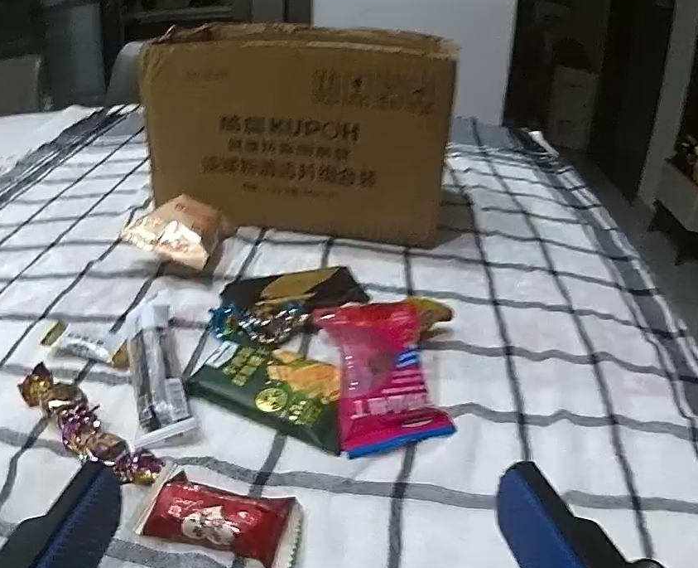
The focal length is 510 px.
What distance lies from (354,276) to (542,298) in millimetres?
137

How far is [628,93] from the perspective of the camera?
8.703ft

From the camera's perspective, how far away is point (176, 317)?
0.31 meters

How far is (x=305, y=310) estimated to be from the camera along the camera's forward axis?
1.018 ft

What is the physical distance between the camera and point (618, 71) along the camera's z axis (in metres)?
2.80

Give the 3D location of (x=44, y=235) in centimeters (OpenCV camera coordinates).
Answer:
(-26.6, -4.7, 39.2)

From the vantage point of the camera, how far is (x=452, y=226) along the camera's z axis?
438 millimetres

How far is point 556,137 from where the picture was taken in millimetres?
3340

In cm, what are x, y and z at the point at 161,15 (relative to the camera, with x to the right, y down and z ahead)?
(-128.9, -193.8, 310.1)

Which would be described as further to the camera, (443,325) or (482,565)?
(443,325)

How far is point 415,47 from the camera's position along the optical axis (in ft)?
1.44

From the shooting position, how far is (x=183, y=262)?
0.33 metres

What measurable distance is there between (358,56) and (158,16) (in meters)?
3.56

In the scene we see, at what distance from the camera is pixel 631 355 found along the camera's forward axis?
11.83 inches

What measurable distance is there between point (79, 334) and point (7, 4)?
1998 millimetres

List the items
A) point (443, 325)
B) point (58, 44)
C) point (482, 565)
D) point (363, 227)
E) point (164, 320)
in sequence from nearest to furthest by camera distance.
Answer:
point (482, 565), point (164, 320), point (443, 325), point (363, 227), point (58, 44)

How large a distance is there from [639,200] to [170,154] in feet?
9.21

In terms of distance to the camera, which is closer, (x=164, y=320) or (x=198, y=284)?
(x=164, y=320)

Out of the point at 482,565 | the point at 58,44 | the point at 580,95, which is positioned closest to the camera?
the point at 482,565

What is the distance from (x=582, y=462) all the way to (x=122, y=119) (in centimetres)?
76.0

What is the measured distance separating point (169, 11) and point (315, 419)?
12.491 ft

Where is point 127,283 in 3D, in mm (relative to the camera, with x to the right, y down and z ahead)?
(-154, -2, 334)

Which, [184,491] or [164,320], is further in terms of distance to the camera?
[164,320]
